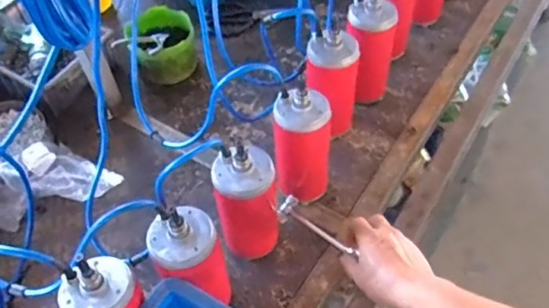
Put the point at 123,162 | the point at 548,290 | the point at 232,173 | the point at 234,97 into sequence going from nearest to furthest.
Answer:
1. the point at 232,173
2. the point at 123,162
3. the point at 234,97
4. the point at 548,290

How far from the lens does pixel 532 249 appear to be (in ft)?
4.830

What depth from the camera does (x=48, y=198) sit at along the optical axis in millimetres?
772

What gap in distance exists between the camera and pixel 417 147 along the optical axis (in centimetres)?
82.0

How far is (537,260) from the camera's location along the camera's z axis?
1.453m

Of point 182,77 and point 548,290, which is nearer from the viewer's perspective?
point 182,77

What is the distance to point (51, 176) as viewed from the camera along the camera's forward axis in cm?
77.1

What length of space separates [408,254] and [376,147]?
11.14 inches

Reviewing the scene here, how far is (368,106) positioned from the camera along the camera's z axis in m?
0.883

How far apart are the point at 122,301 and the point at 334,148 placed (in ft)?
1.446

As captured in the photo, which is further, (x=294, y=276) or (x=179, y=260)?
(x=294, y=276)

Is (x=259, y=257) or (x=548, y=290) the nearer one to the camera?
(x=259, y=257)

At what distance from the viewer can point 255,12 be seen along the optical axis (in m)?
1.036

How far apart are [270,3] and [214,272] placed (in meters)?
0.618

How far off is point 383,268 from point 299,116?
0.712 feet

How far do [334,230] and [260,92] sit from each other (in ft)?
0.990

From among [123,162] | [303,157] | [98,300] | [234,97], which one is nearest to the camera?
[98,300]

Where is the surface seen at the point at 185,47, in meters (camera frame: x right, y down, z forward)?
(-0.149, -0.179, 0.868)

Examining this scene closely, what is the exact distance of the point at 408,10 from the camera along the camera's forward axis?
34.62 inches

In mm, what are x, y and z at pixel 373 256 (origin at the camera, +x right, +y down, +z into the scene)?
(115, 119, 574)

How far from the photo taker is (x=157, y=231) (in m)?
0.552

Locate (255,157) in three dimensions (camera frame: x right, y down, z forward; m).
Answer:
(-0.022, 0.004, 0.603)

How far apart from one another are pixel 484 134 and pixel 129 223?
4.590 ft
